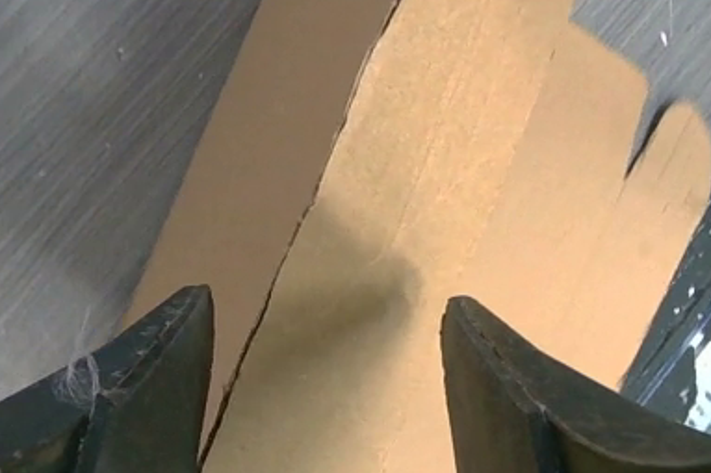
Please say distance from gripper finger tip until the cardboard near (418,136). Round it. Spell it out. Four centimetres.
